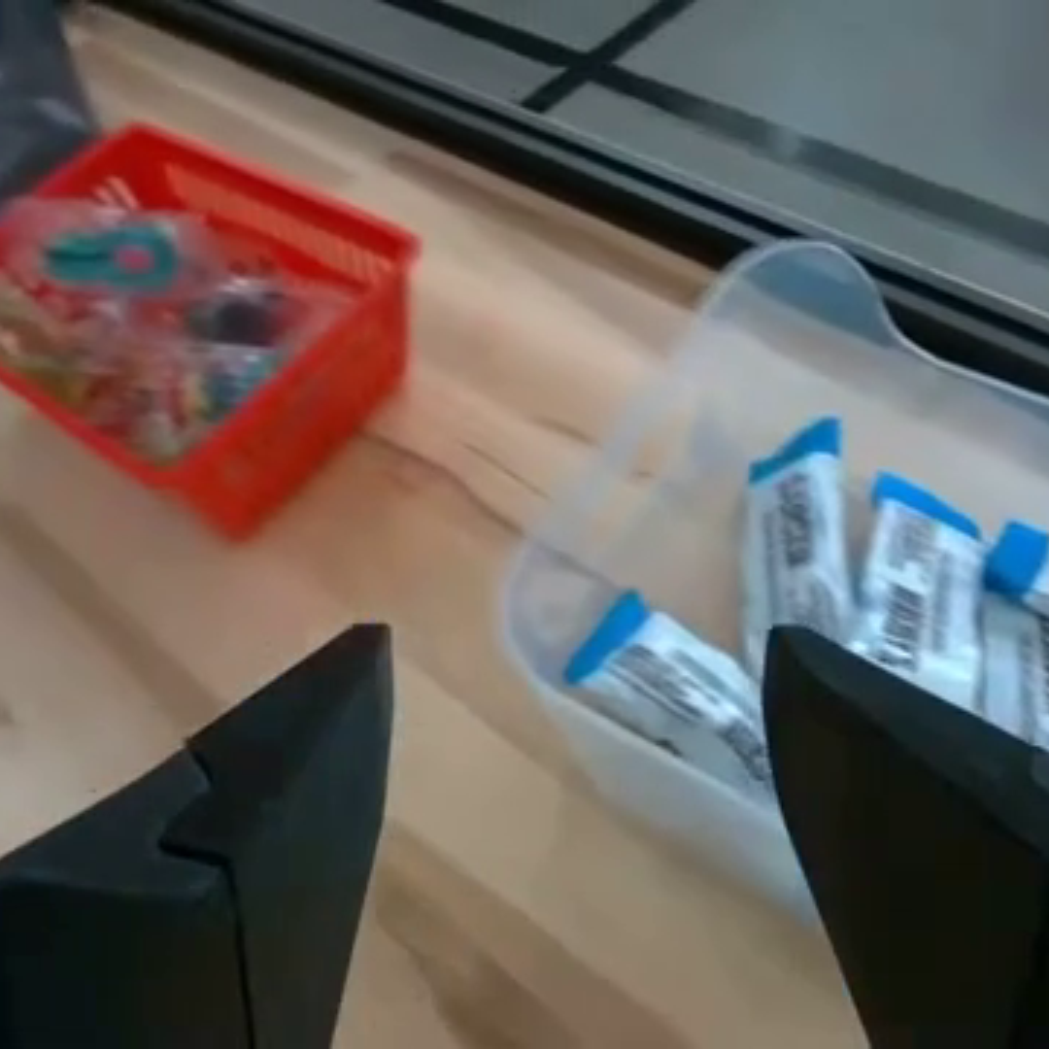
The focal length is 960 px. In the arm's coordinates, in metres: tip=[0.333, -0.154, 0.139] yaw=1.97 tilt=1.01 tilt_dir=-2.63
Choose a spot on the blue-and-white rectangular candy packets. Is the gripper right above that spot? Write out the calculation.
Blue-and-white rectangular candy packets: pixel (1041, 657)
Where the gripper would land: (661, 956)
Offset right in the picture ≈ 0.098 m
Offset up in the picture ≈ 0.061 m
Picture right, in the arm's axes = (cos(yaw), sin(yaw)) = (cos(1.97), sin(1.97)) = (-0.389, 0.921)
Picture up, in the arm's axes = (-sin(yaw), cos(yaw)) = (-0.921, -0.389)
Move = offset right · picture right + offset up · picture up = 0.098 · (-0.389, 0.921) + 0.061 · (-0.921, -0.389) = (-0.094, 0.067) m
New position = tip + move = (0.333, -0.154) + (-0.094, 0.067) = (0.239, -0.087) m
Length of the move = √((-0.094)² + 0.067²) = 0.115 m
Lined up (within 0.02 m)? 0.115 ≥ 0.02, so no
